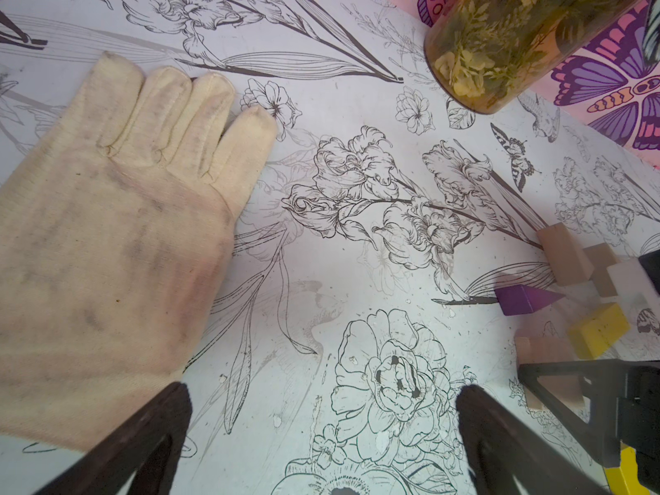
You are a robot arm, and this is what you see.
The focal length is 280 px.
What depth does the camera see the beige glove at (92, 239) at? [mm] about 169 mm
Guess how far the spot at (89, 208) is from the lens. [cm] about 17.3 cm
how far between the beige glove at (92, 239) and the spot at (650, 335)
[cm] about 60.4 cm
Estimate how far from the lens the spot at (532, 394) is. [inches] about 10.2 in
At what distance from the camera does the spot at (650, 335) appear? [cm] about 36.7 cm
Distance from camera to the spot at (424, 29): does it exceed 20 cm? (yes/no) yes
